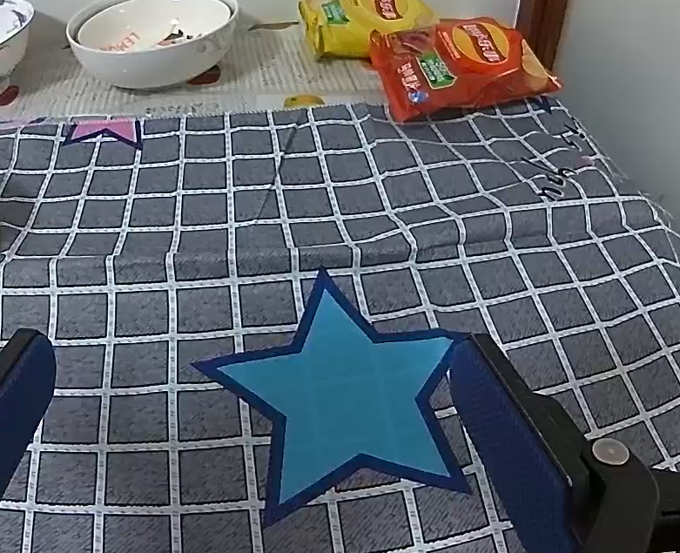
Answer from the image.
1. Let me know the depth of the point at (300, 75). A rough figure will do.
That's 56 centimeters.
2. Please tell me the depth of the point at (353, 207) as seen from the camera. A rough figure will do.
Roughly 43 centimeters from the viewpoint.
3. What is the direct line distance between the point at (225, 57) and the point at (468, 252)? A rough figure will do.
I'd say 37 centimeters.
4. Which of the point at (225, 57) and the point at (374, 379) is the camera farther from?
Looks like the point at (225, 57).
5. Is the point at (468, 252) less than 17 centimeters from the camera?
No.
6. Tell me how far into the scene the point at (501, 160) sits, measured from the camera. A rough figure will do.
Maybe 48 centimeters.
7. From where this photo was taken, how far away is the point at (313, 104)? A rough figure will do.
Somewhere near 51 centimeters.
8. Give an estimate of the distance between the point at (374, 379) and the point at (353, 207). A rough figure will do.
16 centimeters
